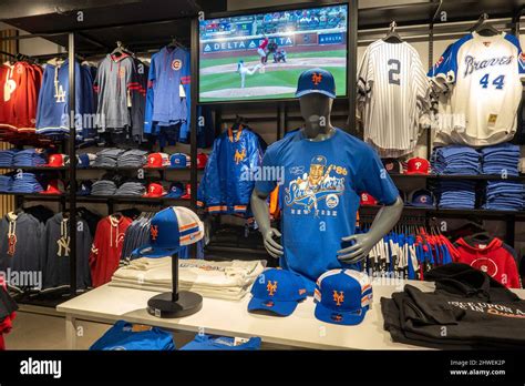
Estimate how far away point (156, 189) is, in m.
3.24
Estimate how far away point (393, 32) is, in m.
2.73
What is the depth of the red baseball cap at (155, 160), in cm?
321.7
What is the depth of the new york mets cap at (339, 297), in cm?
103.7
